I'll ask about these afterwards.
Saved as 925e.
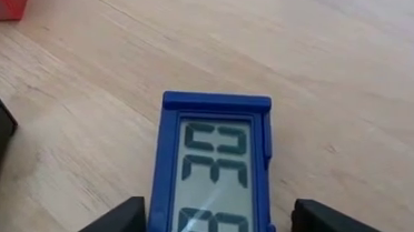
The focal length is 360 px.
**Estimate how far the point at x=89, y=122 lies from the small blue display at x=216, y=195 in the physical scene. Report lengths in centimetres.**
Approximately 5.2 cm

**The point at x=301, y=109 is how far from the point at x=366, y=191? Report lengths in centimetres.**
Approximately 3.3 cm

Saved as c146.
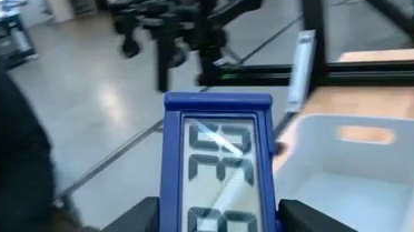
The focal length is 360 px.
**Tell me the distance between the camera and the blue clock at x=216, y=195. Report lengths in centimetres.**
Approximately 10.2 cm

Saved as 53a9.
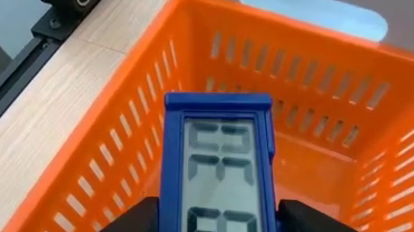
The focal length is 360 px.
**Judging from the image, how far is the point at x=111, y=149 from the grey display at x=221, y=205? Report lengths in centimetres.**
Approximately 5.4 cm

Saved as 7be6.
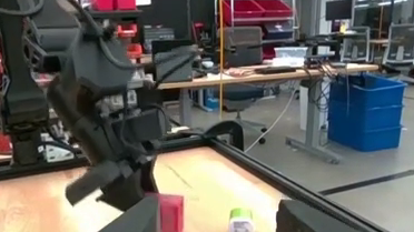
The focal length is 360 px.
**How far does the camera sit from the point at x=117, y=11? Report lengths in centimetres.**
Approximately 214.4 cm

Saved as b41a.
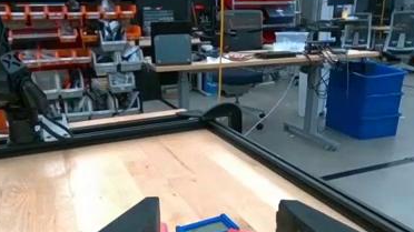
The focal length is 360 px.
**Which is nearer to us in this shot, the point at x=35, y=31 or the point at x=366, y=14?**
The point at x=35, y=31

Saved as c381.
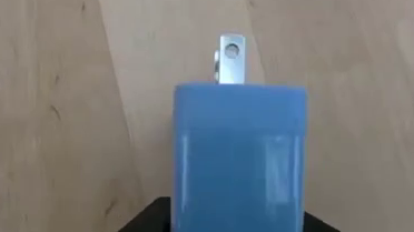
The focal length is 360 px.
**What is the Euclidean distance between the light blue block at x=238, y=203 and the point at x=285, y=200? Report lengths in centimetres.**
Approximately 0.9 cm

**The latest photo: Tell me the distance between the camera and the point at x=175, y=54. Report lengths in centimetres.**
Approximately 11.6 cm

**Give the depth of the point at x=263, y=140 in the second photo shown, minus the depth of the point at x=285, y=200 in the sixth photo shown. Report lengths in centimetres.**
3.7 cm

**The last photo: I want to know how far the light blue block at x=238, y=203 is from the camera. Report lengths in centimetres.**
Approximately 7.1 cm

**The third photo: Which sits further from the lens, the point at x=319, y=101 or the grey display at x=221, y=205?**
The point at x=319, y=101

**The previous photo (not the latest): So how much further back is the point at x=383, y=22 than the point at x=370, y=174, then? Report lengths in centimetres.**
Approximately 270.1 cm

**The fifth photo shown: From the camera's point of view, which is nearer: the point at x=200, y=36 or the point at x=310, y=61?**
The point at x=310, y=61

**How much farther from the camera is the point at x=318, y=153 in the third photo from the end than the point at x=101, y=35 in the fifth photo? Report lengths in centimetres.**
83.0 cm

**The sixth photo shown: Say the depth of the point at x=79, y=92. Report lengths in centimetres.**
Approximately 11.1 cm

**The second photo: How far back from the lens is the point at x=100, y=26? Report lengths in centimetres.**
Approximately 573.2 cm

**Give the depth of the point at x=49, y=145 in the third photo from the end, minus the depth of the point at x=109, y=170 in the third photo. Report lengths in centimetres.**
54.9 cm

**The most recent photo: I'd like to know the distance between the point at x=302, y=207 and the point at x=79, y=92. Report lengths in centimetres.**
Approximately 7.5 cm

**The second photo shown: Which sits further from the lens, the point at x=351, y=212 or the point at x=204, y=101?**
The point at x=351, y=212

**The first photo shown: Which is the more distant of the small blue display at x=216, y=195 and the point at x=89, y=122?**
The point at x=89, y=122

